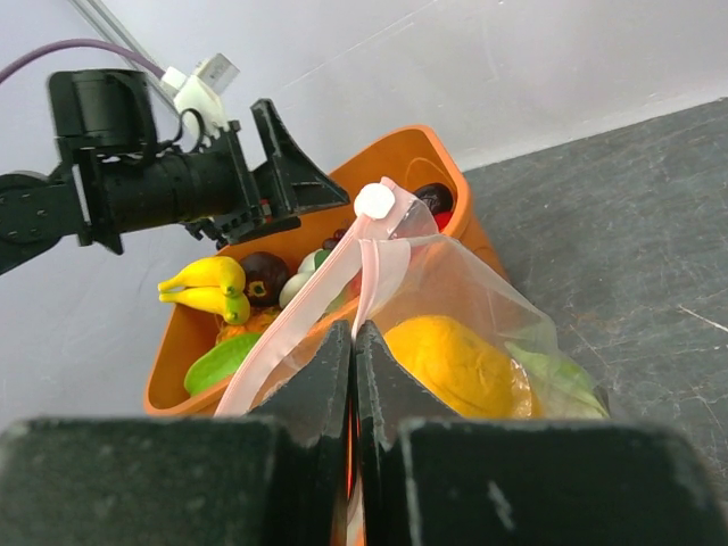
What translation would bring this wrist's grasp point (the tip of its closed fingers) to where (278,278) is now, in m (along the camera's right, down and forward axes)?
(-0.105, -0.011, 0.466)

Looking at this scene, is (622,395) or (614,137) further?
(614,137)

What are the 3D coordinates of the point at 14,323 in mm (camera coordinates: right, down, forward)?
(-517, 75, 714)

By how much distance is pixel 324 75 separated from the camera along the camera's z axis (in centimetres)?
77.4

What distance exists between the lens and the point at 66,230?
0.350 metres

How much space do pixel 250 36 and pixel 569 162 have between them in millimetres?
518

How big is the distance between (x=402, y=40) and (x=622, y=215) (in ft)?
1.237

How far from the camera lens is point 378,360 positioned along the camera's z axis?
4.28 inches

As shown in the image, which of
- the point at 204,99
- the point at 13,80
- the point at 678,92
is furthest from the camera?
the point at 13,80

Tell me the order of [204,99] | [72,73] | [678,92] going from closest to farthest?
[72,73]
[204,99]
[678,92]

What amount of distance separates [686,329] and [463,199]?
0.208 m

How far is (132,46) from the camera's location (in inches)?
34.36

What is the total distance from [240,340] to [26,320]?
41.7 centimetres

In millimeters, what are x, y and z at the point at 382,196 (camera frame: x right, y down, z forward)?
(7, -30, 195)

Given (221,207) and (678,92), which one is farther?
(678,92)

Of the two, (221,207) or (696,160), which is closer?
(221,207)

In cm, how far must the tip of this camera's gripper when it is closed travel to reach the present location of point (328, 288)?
5.1

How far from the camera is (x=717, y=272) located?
1.353 ft

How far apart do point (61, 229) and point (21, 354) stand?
0.493 meters

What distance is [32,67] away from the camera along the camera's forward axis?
76.7cm

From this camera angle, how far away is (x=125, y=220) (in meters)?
0.376

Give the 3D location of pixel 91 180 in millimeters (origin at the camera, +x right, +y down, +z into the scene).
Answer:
(-199, -68, 356)

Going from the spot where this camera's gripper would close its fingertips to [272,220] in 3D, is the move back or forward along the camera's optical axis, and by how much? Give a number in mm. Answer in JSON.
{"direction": "forward", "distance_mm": 276}

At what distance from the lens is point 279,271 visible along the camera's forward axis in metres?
0.622

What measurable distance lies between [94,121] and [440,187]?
1.045 ft

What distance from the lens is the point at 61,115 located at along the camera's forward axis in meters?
0.346

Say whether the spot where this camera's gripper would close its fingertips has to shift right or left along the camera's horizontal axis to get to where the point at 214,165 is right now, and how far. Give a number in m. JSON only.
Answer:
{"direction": "left", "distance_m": 0.123}
